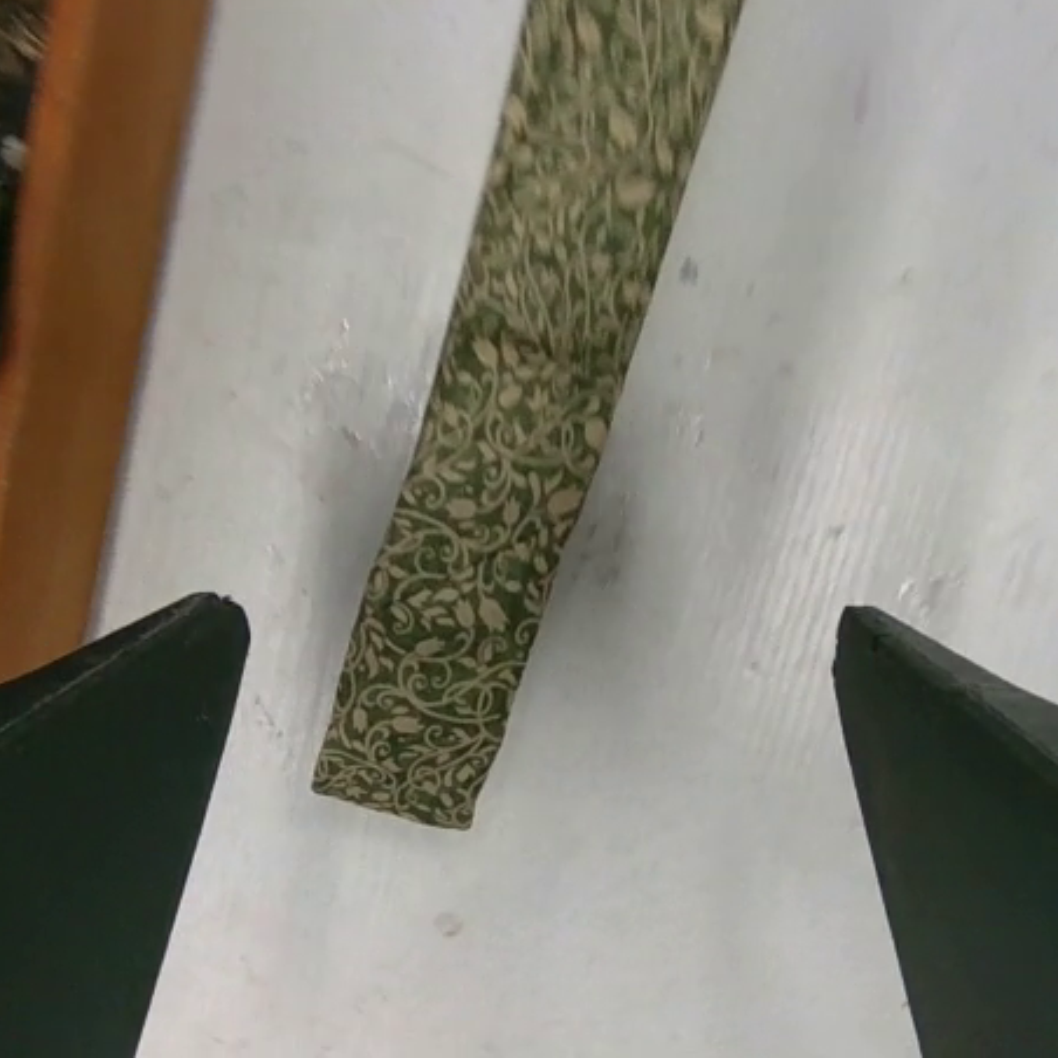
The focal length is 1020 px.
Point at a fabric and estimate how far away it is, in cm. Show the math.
Pixel: (633, 15)
Endpoints: (446, 337), (619, 387)
Apparent span = √((619 − 446)² + (387 − 337)²) = 180 px
Real span ≈ 4.0 cm
Depth = focal length × real span / apparent span = 1020 × 4.0 / 180 = 22.7 cm
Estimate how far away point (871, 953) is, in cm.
25.0
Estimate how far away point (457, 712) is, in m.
0.21
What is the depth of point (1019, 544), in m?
0.24
